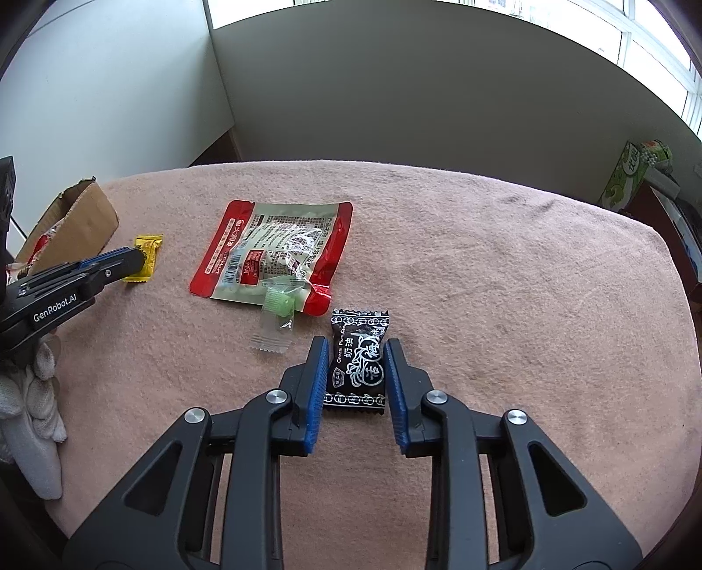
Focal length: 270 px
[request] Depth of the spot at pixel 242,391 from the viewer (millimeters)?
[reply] ~119mm
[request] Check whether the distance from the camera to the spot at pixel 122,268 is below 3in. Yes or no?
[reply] No
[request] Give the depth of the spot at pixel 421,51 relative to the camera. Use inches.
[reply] ~16.2in
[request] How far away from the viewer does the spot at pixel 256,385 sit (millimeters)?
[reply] ~121mm
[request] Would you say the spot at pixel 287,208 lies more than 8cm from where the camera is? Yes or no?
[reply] Yes
